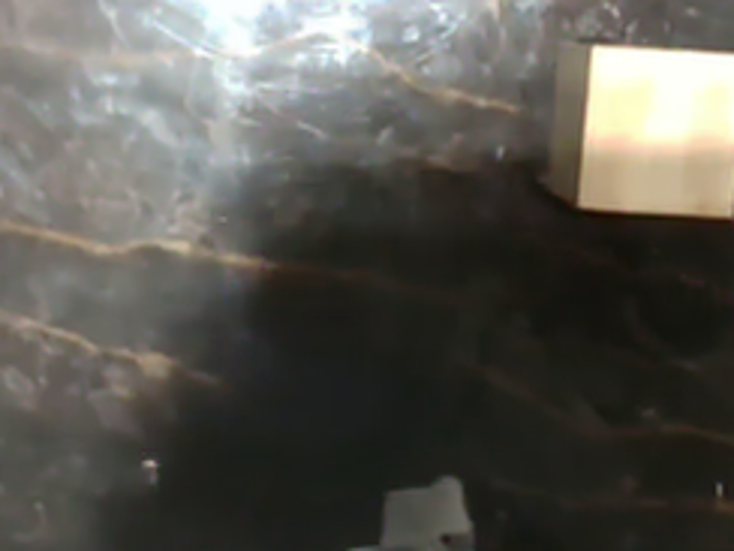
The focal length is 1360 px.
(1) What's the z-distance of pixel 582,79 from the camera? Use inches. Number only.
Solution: 10
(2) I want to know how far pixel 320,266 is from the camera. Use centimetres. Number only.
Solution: 28
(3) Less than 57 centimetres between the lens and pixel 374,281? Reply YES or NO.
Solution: YES.
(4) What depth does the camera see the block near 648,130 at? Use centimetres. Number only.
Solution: 25
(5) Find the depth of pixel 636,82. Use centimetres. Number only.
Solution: 24
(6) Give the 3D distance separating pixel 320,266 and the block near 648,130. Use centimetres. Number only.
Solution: 7
